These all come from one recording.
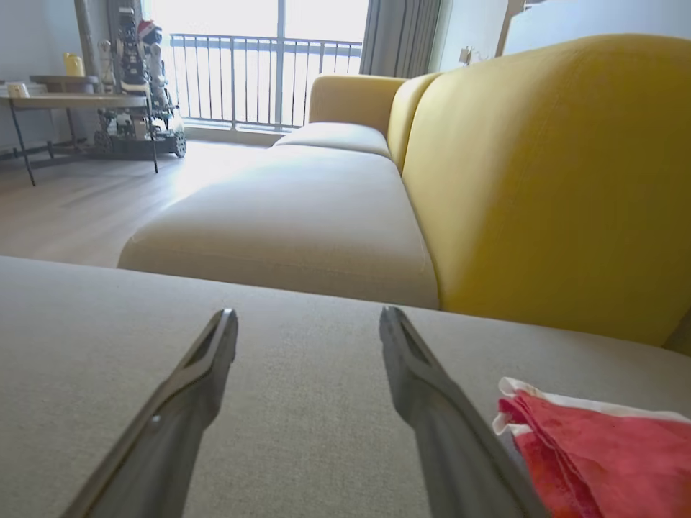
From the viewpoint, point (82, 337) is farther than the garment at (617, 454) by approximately seven centimetres.
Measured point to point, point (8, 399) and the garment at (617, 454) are thirty-eight centimetres apart.
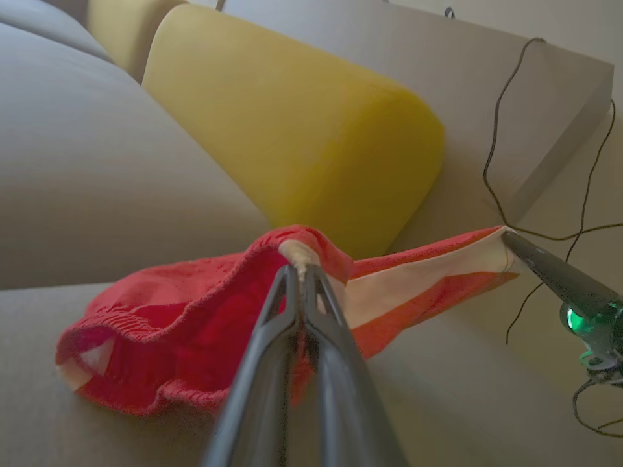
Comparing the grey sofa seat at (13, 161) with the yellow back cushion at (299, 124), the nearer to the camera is the grey sofa seat.
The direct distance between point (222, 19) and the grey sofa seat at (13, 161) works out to seventy-seven centimetres.
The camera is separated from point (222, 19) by ninety centimetres.
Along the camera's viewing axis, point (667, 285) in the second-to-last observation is forty-six centimetres out.
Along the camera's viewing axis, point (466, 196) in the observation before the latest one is fifty-seven centimetres out.
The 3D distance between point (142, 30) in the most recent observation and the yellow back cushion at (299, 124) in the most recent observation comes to one hundred centimetres.
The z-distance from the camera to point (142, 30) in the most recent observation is one hundred sixteen centimetres.
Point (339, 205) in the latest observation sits sixty-one centimetres from the camera.
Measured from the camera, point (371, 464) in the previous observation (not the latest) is twenty-two centimetres away.
